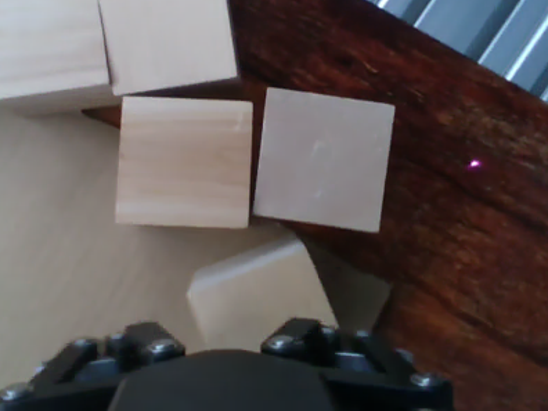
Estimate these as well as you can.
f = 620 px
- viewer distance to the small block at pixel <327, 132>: 29 centimeters.
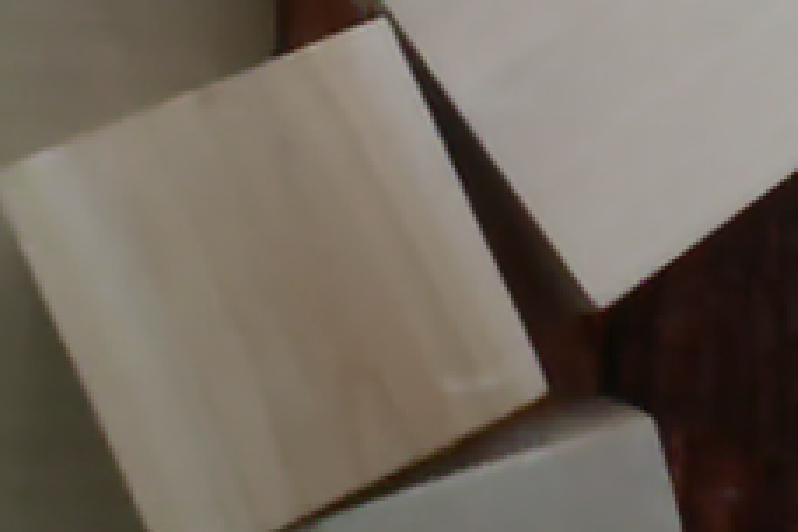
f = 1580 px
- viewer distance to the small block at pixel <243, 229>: 22 centimeters.
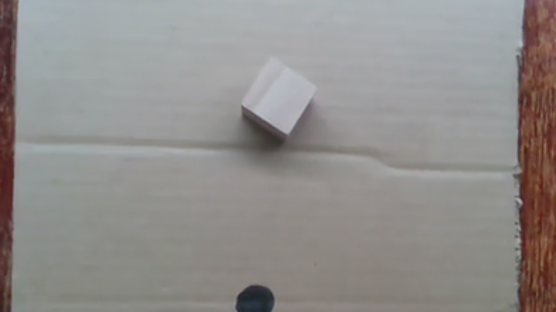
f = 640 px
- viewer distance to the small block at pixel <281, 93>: 33 centimeters.
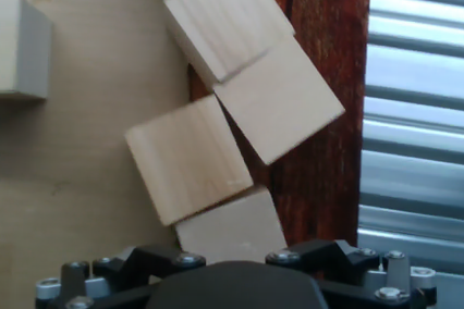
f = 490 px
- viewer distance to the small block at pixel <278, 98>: 30 centimeters.
